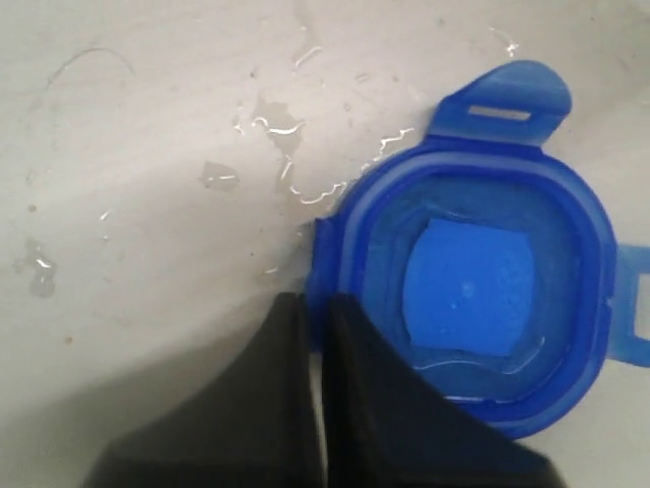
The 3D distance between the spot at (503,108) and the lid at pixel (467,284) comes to 1.9 inches.
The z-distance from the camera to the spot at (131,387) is 5.3 inches.
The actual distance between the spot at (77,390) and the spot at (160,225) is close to 1.9 inches.
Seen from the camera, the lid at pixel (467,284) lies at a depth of 5.5 inches.
